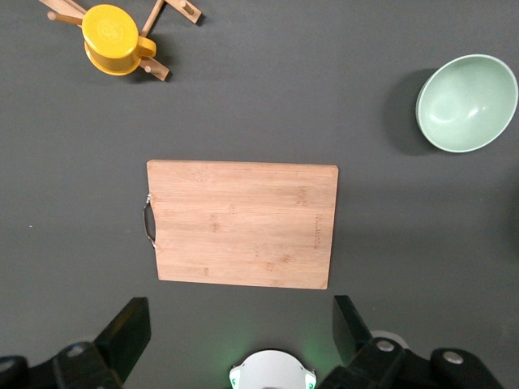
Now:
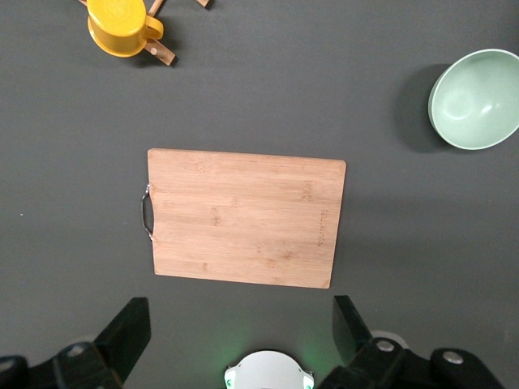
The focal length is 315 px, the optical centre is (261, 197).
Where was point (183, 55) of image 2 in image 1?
[177, 70]
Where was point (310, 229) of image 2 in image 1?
[306, 233]
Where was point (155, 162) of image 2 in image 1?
[154, 173]
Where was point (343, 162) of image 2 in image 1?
[335, 167]
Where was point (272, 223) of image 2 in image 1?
[268, 228]
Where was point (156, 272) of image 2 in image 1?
[160, 278]
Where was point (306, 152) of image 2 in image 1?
[299, 159]
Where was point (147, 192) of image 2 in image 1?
[148, 202]
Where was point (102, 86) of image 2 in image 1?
[101, 102]
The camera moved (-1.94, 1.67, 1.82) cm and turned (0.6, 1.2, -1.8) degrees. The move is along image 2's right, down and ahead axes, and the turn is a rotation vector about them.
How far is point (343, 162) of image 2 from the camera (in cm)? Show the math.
Match in image 1: (335, 167)
Lens distortion: small
With the camera's turn undone = (335, 167) rotated by (-0.6, -1.2, 1.8) degrees = (329, 173)
Disparity in x = 329 - 343 = -14 px
Pixels from centre = 329 - 261 = 68 px
Depth = (focal length * move right - pixels from centre * move ahead) / disparity = (315 * (-1.94) - 68 * 1.82) / (-14) = (-611.1 - 123.76) / (-14) = -734.86 / (-14) = 52.5 cm
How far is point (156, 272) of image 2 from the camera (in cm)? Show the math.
Match in image 1: (160, 278)
Lens distortion: small
With the camera's turn undone = (160, 278) rotated by (-0.6, -1.2, 1.8) degrees = (150, 279)
Disparity in y = 279 - 272 = 7 px, too small to triangulate
Depth: about 59.8 cm
